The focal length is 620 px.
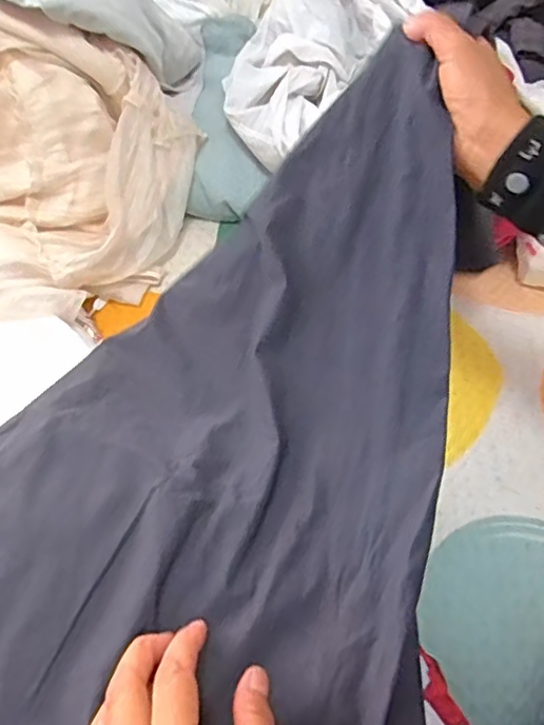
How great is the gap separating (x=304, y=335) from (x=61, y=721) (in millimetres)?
239

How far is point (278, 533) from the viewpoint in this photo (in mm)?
360

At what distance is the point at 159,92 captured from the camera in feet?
2.056

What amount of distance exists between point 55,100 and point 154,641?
18.34 inches

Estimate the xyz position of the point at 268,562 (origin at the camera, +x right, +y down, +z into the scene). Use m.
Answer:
(-0.002, 0.108, 0.352)

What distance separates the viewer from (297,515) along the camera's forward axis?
365 mm

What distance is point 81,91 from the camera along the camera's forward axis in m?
0.570

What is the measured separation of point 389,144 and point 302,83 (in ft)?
0.861

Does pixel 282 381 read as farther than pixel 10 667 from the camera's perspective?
Yes

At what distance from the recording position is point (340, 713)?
12.55 inches

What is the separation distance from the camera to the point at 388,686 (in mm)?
322

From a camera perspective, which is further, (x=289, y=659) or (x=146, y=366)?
(x=146, y=366)

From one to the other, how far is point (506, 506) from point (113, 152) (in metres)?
0.466

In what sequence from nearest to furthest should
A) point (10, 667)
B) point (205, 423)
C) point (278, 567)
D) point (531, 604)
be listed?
point (10, 667), point (278, 567), point (205, 423), point (531, 604)

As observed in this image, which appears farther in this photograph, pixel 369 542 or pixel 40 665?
pixel 369 542

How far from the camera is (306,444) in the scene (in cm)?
38.4

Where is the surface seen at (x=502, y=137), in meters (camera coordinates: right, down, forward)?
(0.133, -0.131, 0.350)

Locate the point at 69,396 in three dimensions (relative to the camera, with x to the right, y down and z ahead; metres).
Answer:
(-0.130, 0.021, 0.397)

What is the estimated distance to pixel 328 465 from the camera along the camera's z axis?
37.7 centimetres

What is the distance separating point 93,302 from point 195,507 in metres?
0.309

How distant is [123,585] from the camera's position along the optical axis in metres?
0.333

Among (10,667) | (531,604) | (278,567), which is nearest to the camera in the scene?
(10,667)

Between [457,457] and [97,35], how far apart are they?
513 mm
